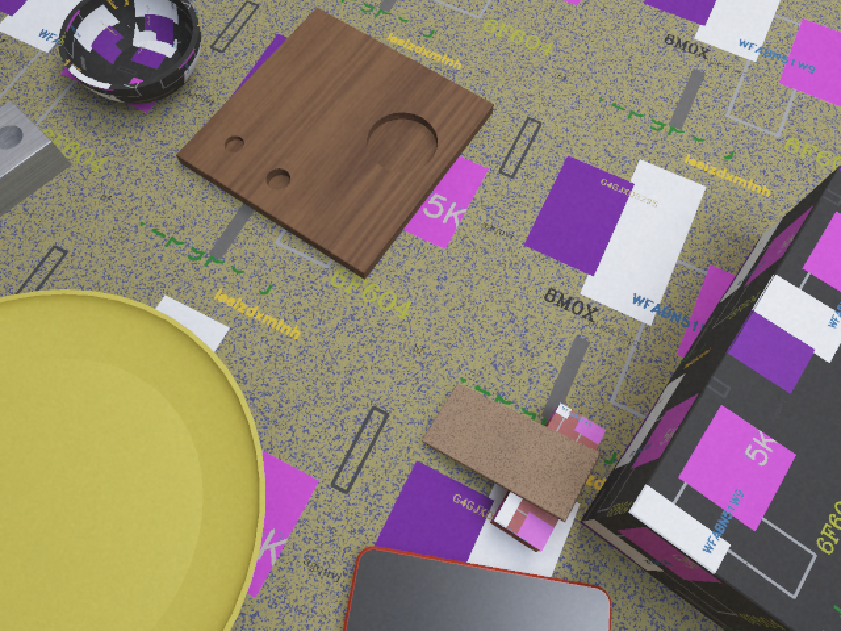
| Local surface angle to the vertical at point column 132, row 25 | 37 degrees |
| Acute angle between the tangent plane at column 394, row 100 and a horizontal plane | 0 degrees |
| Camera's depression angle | 69 degrees |
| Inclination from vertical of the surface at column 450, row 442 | 69 degrees |
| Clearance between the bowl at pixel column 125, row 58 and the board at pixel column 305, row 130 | 31 mm |
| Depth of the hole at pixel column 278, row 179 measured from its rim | 8 mm |
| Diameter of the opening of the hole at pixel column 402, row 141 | 51 mm |
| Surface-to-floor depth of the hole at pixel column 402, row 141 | 8 mm |
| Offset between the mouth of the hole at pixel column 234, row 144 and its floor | 5 mm |
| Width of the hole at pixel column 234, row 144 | 14 mm |
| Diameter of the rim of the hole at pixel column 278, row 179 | 17 mm |
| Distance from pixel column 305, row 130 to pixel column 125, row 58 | 161 mm |
